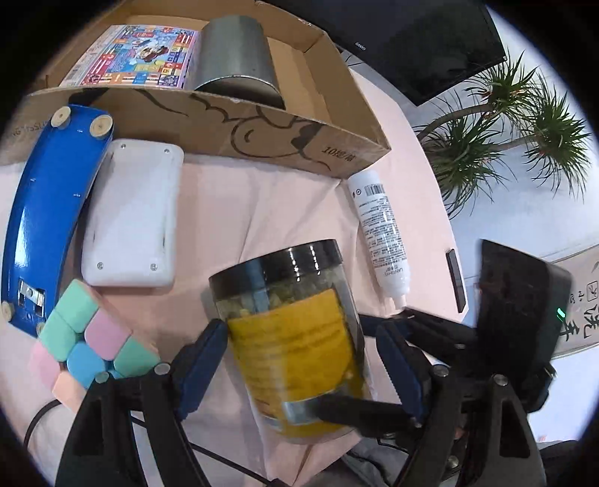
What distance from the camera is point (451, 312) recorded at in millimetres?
479

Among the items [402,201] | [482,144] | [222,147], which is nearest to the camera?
[222,147]

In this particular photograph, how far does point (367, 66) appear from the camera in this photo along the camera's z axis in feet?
2.448

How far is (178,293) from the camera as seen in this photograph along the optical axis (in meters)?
0.156

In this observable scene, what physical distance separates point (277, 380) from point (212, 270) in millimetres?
104

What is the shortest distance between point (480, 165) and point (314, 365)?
143.3cm

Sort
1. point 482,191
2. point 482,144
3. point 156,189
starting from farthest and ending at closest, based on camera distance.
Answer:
point 482,191 → point 482,144 → point 156,189

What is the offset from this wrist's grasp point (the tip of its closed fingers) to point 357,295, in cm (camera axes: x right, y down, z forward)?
(6.9, 1.1, 14.2)

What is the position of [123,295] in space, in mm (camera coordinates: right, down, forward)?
(-128, 27, 129)

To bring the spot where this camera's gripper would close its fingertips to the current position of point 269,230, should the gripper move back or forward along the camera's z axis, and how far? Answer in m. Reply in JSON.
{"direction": "forward", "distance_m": 0.088}

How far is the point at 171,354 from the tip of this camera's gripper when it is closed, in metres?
0.102

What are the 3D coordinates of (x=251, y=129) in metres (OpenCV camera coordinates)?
(-0.044, -0.113, 0.178)

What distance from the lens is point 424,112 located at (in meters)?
1.059

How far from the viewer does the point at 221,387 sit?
0.508ft

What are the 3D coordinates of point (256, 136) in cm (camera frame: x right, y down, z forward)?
(-4.0, -11.1, 18.8)

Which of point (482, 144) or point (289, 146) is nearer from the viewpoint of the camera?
point (289, 146)

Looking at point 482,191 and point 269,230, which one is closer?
point 269,230

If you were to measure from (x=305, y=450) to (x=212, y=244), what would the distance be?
22.3cm

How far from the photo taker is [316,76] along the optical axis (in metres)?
0.337

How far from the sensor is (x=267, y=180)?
0.232m

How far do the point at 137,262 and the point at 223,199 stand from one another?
0.325 ft

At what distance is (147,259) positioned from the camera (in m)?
0.130

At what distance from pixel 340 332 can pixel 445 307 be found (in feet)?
1.537

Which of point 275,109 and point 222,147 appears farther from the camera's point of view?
point 222,147

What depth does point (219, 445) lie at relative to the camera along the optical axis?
136 mm

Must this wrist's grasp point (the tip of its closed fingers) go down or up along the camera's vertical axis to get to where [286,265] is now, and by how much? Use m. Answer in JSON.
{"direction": "up", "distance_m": 0.031}

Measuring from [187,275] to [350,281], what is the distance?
182 mm
